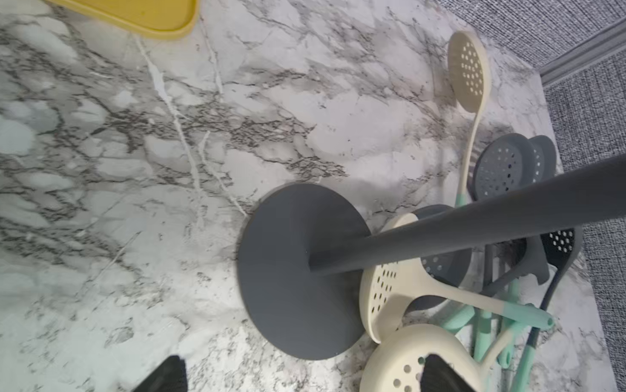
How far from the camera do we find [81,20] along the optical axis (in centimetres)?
19.6

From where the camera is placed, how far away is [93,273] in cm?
16.6

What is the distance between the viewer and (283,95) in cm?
27.5

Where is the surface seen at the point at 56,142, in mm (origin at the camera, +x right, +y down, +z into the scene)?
(-161, -31, 172)

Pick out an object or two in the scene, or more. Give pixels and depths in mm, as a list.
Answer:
- cream skimmer (390, 383): 214 mm

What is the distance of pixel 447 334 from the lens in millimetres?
237

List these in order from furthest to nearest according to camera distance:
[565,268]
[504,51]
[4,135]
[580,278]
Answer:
[504,51] > [580,278] > [565,268] > [4,135]

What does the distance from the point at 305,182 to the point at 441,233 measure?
5.37 inches

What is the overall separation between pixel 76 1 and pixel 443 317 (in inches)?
16.18

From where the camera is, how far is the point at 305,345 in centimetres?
22.5

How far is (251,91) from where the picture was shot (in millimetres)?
257

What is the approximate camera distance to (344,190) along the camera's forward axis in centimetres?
28.8

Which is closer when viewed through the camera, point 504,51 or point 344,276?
point 344,276

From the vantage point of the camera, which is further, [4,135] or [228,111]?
[228,111]

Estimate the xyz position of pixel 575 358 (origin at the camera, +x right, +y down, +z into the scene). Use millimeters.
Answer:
(401, 232, 450)

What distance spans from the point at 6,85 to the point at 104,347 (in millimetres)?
160

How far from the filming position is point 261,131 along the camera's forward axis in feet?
0.83

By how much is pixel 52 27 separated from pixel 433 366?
10.98 inches
